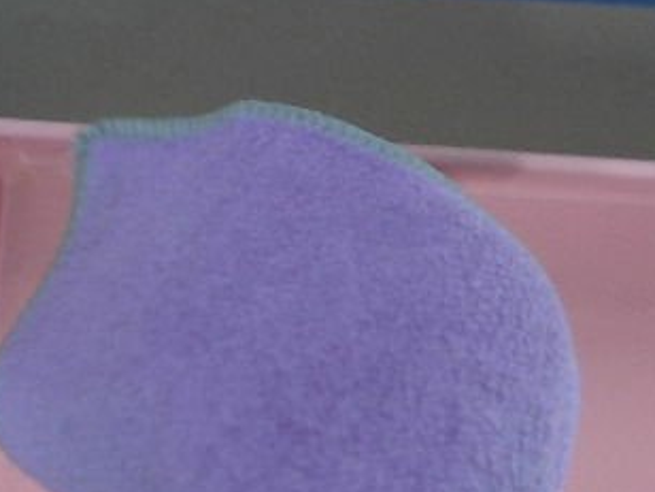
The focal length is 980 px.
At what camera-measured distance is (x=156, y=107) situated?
0.350 m

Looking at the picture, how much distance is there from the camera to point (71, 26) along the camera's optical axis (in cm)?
34.5

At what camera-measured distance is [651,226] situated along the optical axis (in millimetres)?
371

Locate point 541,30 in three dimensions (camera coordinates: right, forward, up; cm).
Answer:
(7.9, 36.6, 8.0)

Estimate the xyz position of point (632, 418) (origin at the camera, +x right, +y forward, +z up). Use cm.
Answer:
(11.1, 37.5, -6.2)

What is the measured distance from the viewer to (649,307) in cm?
37.3

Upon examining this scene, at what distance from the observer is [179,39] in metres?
0.350

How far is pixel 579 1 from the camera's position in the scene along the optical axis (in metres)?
0.367

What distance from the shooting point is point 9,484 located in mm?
352

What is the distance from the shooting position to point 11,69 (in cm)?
34.3

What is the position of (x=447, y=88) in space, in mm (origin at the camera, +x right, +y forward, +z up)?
(44, 363, 58)

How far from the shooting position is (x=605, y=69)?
14.58 inches
